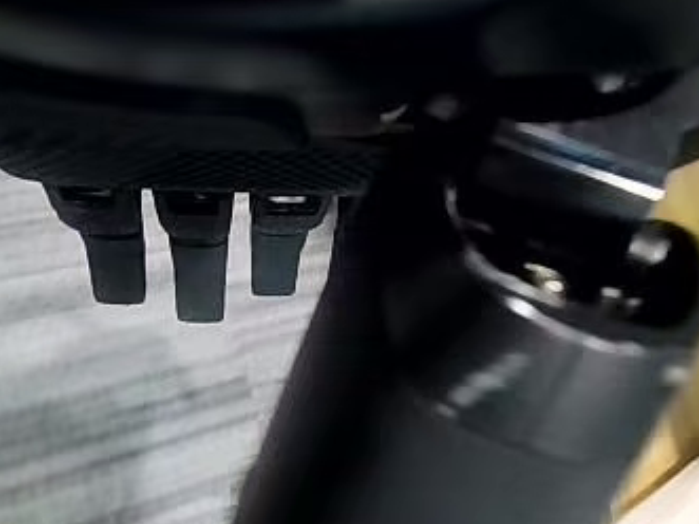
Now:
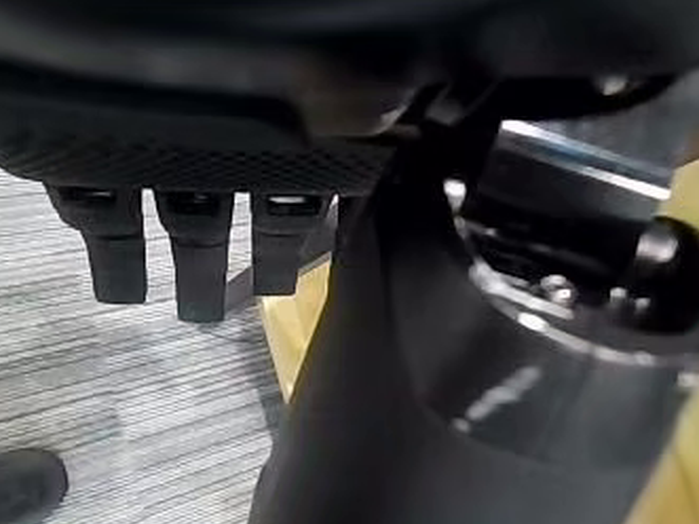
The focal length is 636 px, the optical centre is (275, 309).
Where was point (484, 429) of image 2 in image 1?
on the gripper
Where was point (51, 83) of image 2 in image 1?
on the gripper
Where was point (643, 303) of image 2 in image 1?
on the gripper
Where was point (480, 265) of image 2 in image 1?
on the gripper
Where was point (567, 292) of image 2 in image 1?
on the gripper
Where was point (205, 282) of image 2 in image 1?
on the gripper
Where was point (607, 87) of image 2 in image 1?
on the gripper
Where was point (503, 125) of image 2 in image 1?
on the gripper
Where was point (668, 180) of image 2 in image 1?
on the gripper
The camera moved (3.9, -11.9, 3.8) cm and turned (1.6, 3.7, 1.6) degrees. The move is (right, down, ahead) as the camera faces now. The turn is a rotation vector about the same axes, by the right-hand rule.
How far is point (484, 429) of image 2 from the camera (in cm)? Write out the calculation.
Match in image 1: it moves with the camera, so can't triangulate
Depth by eye: about 5.1 cm
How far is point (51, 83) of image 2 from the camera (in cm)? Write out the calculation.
Match in image 1: it moves with the camera, so can't triangulate
Depth by eye: about 5.6 cm
